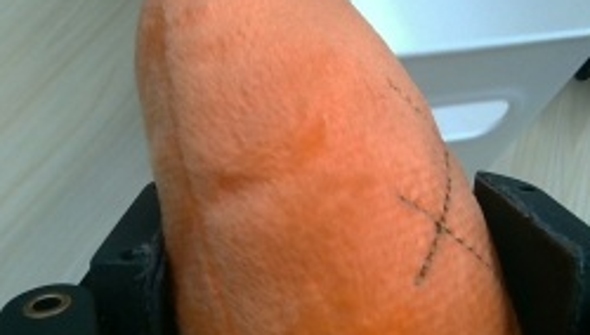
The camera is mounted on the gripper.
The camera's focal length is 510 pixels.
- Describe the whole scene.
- A soft, fuzzy orange object with dark stitched lines, which looks like a plush toy, fills the middle of the view between two black gripper jaws. Behind it is part of a white plastic object with an opening in it, possibly a bin or basket. The surface below is pale with a wood-like grain.
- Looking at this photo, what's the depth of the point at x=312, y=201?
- 2.7 inches
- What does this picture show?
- It shows a close view of a fuzzy orange plush-like object with dark stitching between black gripper jaws, with a white plastic object behind it.
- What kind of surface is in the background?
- A pale, wood-grained surface
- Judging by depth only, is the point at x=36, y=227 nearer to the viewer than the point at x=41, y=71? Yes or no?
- Yes
